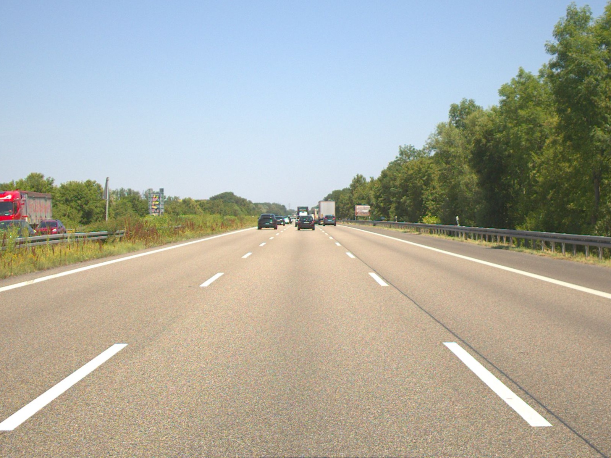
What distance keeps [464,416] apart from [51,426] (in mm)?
3034

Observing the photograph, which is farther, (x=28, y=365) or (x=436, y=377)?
(x=28, y=365)

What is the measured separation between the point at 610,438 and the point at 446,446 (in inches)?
48.3

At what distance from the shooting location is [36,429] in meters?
9.13

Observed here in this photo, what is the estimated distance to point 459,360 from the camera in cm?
1337

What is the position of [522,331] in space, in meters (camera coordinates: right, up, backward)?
(2.77, -1.29, -16.66)

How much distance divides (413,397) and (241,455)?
292cm

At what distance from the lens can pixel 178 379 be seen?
1189 centimetres

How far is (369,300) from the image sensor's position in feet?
73.5

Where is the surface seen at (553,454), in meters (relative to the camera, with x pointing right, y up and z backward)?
(1.55, -1.39, -8.13)

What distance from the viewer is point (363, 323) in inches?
701

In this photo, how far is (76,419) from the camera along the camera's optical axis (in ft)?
31.4

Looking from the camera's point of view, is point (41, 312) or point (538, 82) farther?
point (538, 82)

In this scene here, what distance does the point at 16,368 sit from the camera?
12.7 meters

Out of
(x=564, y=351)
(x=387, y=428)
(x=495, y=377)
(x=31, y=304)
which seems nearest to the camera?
(x=387, y=428)

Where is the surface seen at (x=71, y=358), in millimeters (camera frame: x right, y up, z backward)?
(-2436, -1336, -13655)

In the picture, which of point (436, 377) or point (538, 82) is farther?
point (538, 82)

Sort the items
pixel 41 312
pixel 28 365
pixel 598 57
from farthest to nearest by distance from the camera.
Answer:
pixel 598 57
pixel 41 312
pixel 28 365

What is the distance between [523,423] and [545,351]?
4.99 m

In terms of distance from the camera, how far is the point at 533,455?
26.7 ft

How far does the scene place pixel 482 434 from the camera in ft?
29.2

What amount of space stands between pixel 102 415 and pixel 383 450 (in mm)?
2448

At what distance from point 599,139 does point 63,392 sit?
1722 inches
